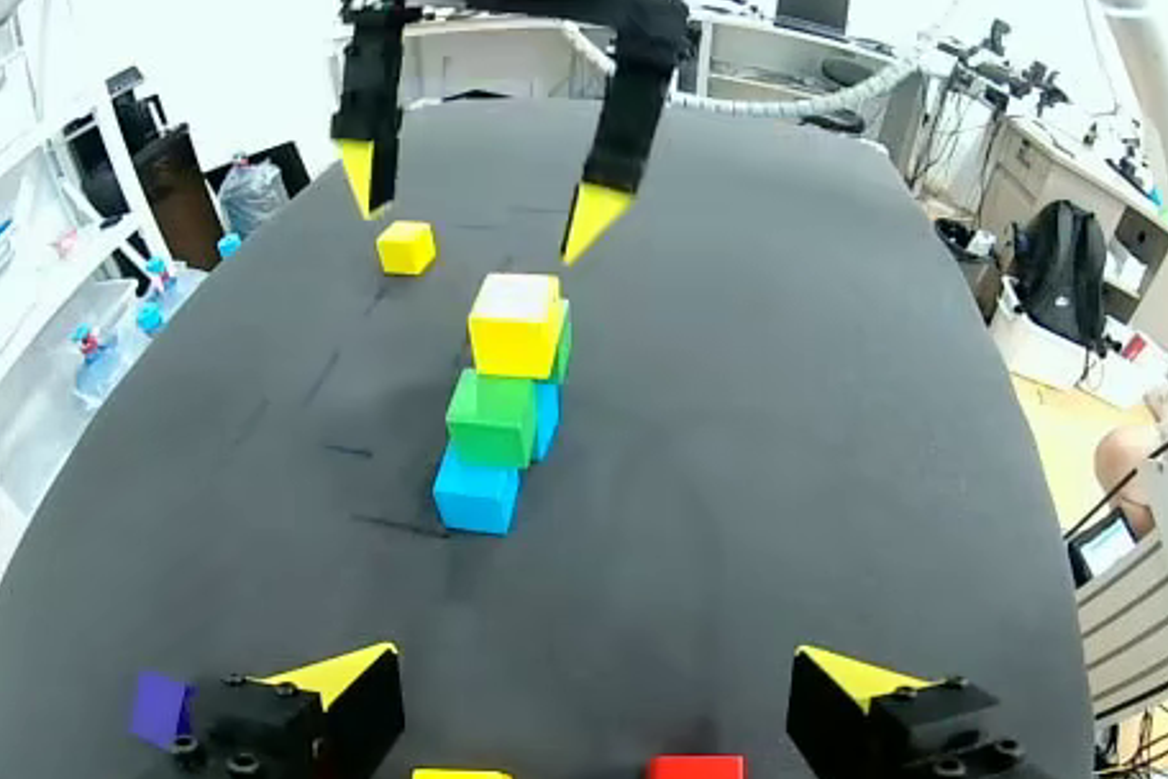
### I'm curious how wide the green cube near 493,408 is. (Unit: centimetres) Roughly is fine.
3 cm

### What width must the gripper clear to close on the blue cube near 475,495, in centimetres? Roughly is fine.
4 cm

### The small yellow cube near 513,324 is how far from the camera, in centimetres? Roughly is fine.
19 cm

